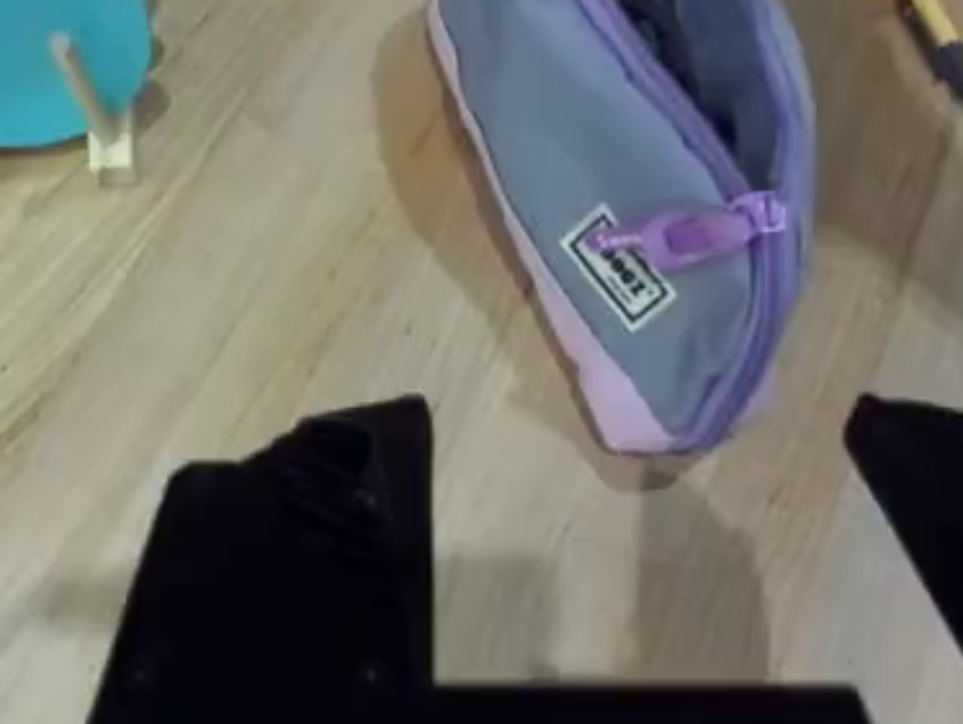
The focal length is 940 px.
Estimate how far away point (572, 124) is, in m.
0.298
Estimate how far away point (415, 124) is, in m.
0.383
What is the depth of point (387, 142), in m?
0.379
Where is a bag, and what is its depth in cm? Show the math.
Pixel: (608, 27)
Edges: (500, 200), (805, 76)
Apparent span = sqrt((805 - 500)**2 + (200 - 76)**2) = 329 px
Physical span ~ 10.5 cm
Distance from the camera = focal length * physical span / apparent span = 940 * 10.5 / 329 = 30.0 cm
